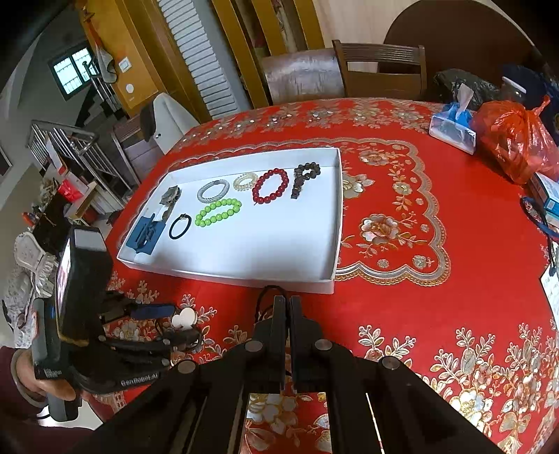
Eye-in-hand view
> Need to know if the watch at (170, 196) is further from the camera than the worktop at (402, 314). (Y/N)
Y
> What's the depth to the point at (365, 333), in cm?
The depth is 17.7 cm.
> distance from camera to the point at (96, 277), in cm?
It's roughly 9.2 cm from the lens.
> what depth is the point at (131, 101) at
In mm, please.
830 mm.
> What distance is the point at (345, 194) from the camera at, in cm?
It's 27.5 cm away.
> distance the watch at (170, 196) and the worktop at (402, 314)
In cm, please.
About 39.6 cm apart.
